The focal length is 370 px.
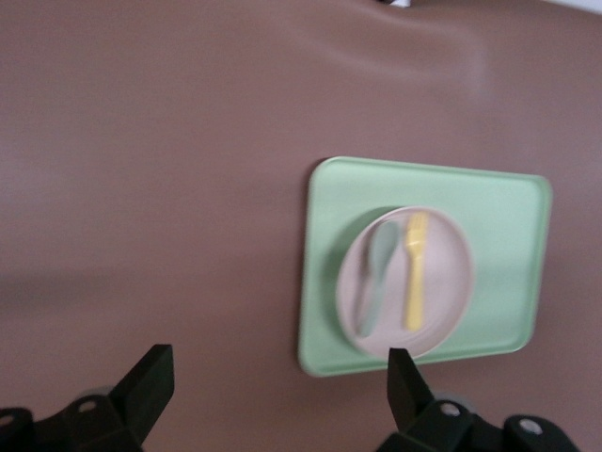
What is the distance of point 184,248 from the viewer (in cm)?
38.7

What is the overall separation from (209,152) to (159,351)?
0.278 meters

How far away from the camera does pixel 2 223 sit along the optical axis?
0.333m

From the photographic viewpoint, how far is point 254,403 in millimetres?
433

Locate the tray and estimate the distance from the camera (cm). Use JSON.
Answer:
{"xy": [508, 198], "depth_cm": 50.5}

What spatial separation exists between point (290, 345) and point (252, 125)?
25.7cm

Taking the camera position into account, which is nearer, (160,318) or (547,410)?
(160,318)

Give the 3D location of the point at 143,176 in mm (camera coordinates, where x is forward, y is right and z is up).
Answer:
(366, -162, 54)

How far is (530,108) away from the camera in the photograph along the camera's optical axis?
50.3 centimetres

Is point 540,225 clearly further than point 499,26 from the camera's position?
Yes

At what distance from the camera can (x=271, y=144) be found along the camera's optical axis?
15.82 inches

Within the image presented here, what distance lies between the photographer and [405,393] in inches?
4.81

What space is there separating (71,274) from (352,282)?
0.298m

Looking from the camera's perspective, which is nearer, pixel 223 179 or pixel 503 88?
pixel 223 179

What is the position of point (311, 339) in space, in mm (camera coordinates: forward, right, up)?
(433, 9, -130)

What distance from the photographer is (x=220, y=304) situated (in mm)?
406

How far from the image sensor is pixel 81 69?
0.338 meters

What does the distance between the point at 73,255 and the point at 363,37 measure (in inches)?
15.28
